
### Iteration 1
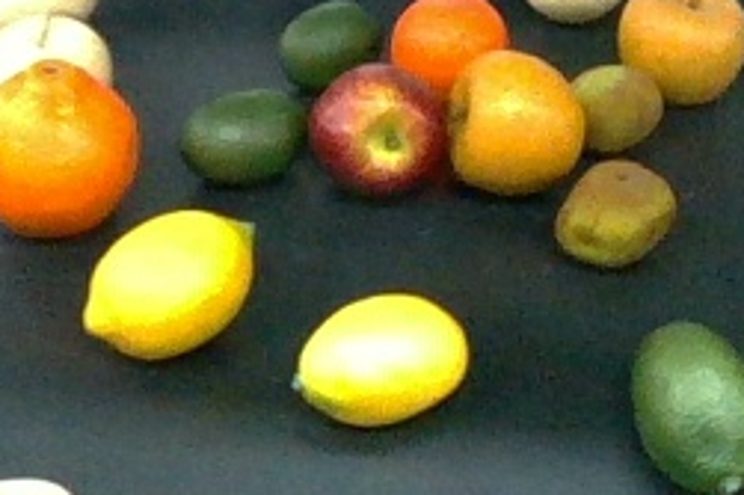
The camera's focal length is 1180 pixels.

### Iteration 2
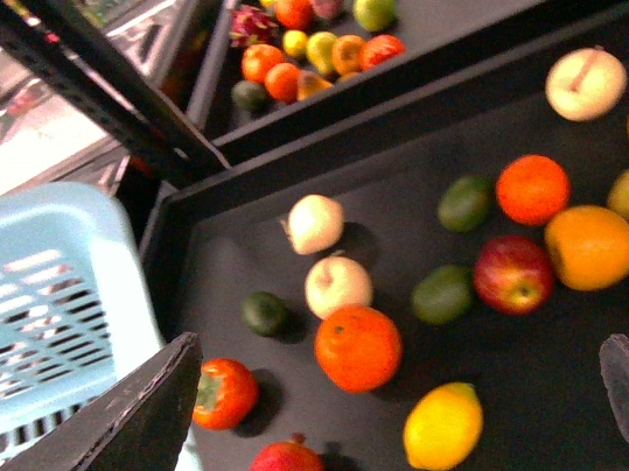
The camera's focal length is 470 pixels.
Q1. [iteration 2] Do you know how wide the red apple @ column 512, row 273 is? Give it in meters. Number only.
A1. 0.080

